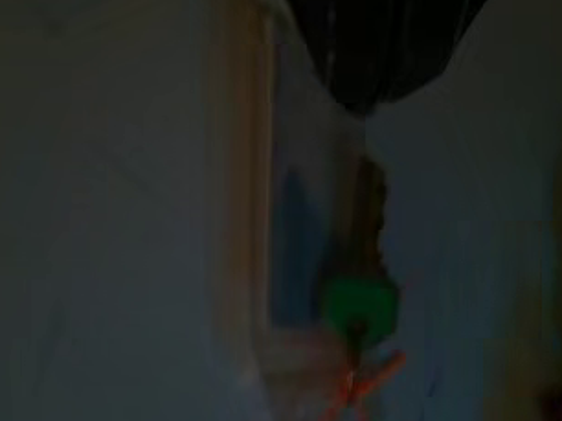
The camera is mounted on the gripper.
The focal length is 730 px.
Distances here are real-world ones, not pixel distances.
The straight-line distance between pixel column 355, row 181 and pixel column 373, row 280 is 1.3 inches.
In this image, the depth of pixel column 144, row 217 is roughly 6.3 inches.
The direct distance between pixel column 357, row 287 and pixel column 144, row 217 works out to 1.9 inches.
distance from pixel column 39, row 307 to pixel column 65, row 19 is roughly 2.3 inches
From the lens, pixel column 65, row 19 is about 6.0 inches away.
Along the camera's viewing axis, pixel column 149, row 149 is 6.3 inches out.
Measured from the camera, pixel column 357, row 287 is 6.4 inches away.
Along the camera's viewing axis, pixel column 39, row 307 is 5.8 inches out.
